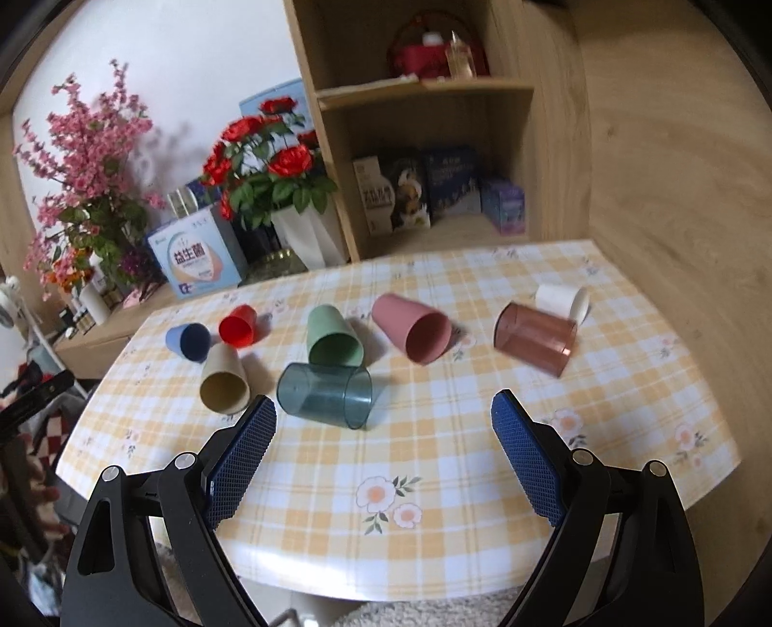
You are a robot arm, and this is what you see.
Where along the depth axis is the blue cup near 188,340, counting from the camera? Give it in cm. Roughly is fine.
Around 46 centimeters

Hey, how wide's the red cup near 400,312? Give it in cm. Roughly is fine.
Around 6 centimeters

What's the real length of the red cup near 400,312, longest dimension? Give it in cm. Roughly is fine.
Around 11 centimeters

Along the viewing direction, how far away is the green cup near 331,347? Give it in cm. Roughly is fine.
Around 42 centimeters

